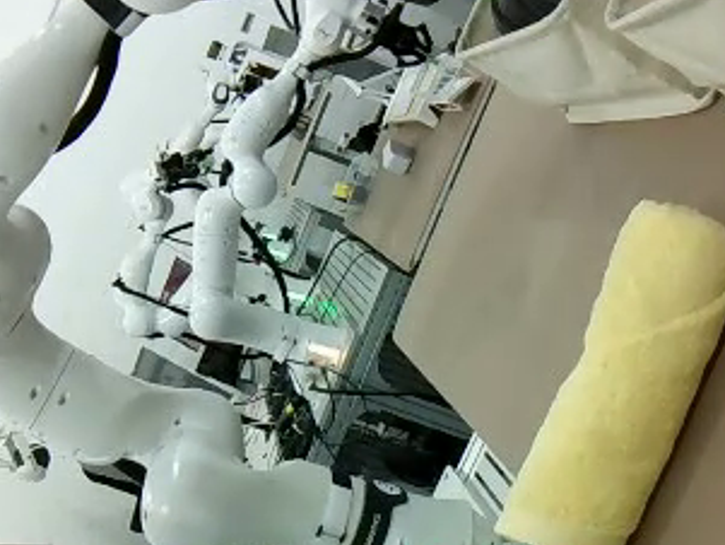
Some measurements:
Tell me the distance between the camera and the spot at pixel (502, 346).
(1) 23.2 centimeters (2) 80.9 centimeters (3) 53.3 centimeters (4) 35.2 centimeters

(2)

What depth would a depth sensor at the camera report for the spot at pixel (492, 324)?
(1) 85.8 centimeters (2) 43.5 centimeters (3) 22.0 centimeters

(1)

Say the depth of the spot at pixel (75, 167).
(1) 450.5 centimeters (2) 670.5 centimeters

(1)

